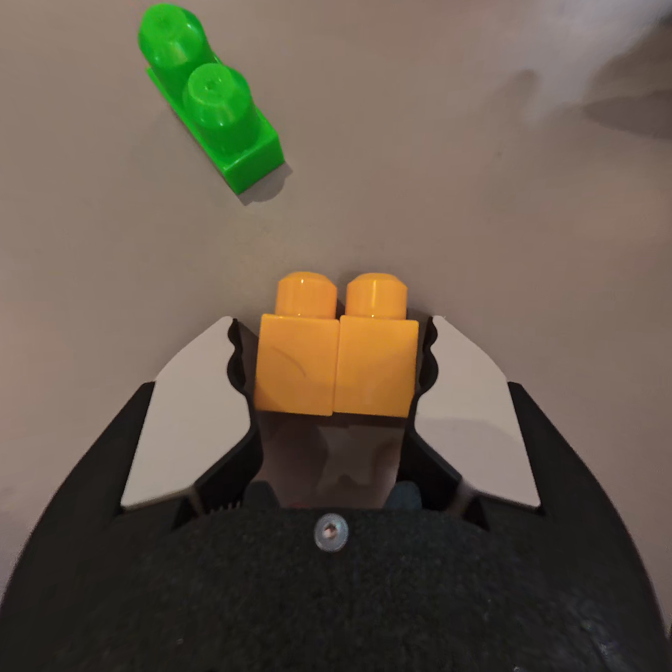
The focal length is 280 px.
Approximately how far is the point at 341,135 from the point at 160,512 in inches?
6.88

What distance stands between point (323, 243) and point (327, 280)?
37 millimetres

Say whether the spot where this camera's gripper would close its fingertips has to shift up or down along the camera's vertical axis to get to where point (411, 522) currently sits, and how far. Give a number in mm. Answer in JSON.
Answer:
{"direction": "down", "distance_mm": 43}

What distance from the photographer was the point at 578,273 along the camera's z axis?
0.477ft

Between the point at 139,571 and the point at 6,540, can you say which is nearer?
the point at 139,571

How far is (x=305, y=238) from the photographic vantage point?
5.78 inches

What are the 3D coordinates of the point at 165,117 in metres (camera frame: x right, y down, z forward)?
(-0.091, -0.117, 0.151)

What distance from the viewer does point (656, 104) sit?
152mm

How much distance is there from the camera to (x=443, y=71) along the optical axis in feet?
0.503

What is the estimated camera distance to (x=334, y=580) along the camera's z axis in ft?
0.143

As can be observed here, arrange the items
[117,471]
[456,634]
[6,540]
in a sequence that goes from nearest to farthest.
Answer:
[456,634] < [117,471] < [6,540]

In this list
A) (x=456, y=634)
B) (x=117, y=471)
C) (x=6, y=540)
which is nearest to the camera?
(x=456, y=634)

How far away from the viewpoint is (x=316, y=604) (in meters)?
0.041

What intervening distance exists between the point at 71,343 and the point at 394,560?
17.5cm

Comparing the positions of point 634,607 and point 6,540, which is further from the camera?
point 6,540

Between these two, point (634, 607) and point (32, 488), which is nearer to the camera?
point (634, 607)

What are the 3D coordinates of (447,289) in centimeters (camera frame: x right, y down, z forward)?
(5.7, -2.4, 14.5)

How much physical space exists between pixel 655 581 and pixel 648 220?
0.178m

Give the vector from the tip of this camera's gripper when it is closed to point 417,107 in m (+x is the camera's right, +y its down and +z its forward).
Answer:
(0.045, -0.113, 0.009)

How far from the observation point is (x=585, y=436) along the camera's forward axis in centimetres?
13.9

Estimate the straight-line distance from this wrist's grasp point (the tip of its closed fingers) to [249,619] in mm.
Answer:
115

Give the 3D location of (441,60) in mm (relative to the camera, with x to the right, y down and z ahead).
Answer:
(57, -150, 154)

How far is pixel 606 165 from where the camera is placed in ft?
0.490

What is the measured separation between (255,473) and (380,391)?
0.180ft

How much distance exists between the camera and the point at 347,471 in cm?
13.8

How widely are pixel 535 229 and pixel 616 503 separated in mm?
141

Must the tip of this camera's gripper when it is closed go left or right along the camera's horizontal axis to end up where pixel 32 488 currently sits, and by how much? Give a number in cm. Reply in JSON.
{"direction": "left", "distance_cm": 14.6}
